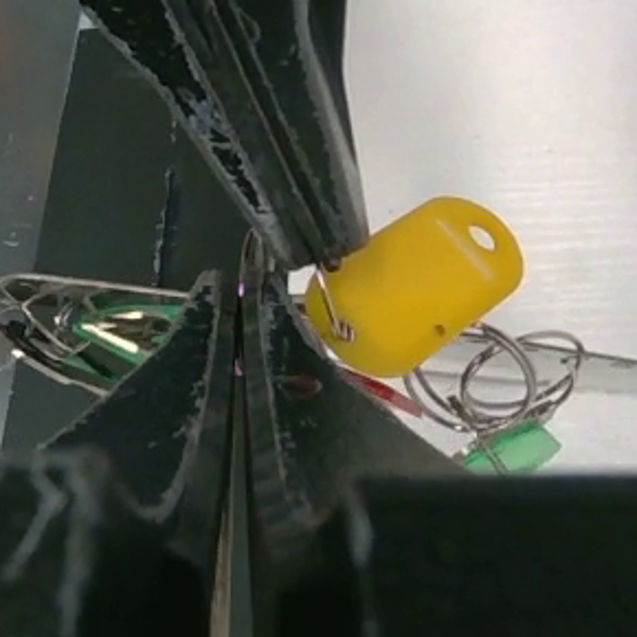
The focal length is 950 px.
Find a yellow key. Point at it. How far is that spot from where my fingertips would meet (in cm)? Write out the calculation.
Where the fingertips would meet: at (241, 293), depth ≈ 14.9 cm
Yellow key: at (438, 264), depth ≈ 17.5 cm
Forward = object depth - fingertip depth = 17.5 - 14.9 = 2.6 cm
Right of the fingertips ≈ 3.6 cm
Down from the fingertips ≈ -0.2 cm
Straight-line distance = sqrt(forward^2 + right^2 + down^2) = sqrt(2.6^2 + 3.6^2 + (-0.2)^2) = 4.4 cm
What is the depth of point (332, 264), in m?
0.164
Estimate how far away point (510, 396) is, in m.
0.367
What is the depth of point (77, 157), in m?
0.477
